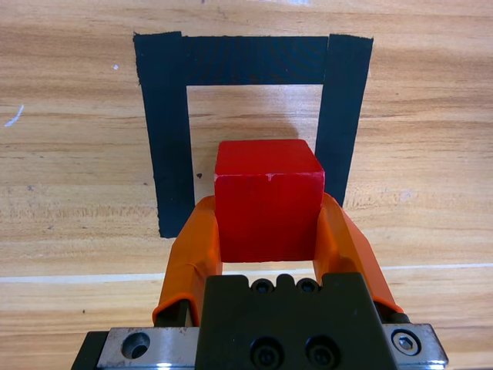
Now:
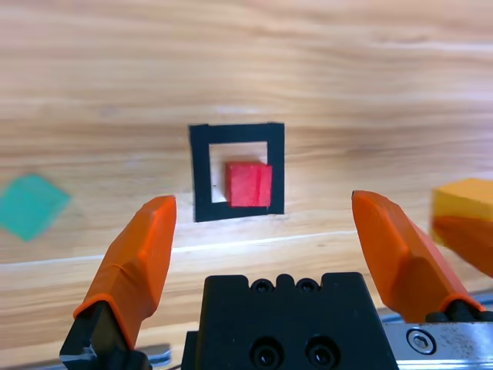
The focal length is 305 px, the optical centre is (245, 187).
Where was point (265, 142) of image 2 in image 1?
[318, 87]
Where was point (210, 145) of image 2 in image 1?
[190, 88]
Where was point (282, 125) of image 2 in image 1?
[367, 43]
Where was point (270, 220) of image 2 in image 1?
hidden
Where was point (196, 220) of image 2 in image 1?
[163, 234]
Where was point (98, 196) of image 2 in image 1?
out of view
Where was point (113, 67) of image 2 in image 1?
out of view
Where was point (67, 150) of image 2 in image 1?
out of view
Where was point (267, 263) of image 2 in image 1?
hidden
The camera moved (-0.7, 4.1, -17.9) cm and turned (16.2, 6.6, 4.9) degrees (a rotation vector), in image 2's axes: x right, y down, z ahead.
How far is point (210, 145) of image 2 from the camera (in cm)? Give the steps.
Match in image 1: (190, 88)
Lens distortion: small
Corrected for the turn = (190, 88) rotated by (-16.2, -6.6, -4.9) degrees = (152, 182)
Parallax in x = 152 − 210 = -58 px
Pixels from centre = 152 − 245 = -93 px
Depth = (focal length × move right − pixels from centre × move ahead) / parallax = (305 × (-0.7) − (-93) × (-17.9)) / (-58) = (-213.5 − 1664.7) / (-58) = -1878.2 / (-58) = 32.4 cm
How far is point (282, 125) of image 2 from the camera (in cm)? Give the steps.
Match in image 1: (367, 43)
Lens distortion: small
Corrected for the turn = (367, 43) rotated by (-16.2, -6.6, -4.9) degrees = (312, 134)
Parallax in x = 312 − 282 = 30 px
Pixels from centre = 312 − 245 = 67 px
Depth = (focal length × move right − pixels from centre × move ahead) / parallax = (305 × (-0.7) − 67 × (-17.9)) / 30 = (-213.5 − (-1199.3)) / 30 = 985.8 / 30 = 32.9 cm
